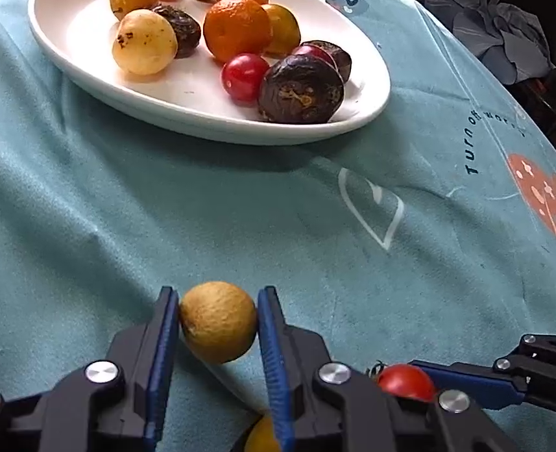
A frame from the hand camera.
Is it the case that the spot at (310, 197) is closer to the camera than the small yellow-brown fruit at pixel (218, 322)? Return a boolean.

false

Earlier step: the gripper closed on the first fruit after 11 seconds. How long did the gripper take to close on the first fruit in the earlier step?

It took 11 seconds.

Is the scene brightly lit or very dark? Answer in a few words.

Fairly brightly lit

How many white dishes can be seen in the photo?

There is one white dish.

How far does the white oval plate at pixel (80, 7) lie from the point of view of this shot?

9 inches

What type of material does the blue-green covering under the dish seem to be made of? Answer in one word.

Fabric

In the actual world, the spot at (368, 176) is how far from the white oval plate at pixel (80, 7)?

9 inches

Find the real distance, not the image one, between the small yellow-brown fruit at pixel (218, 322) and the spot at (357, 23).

14 inches

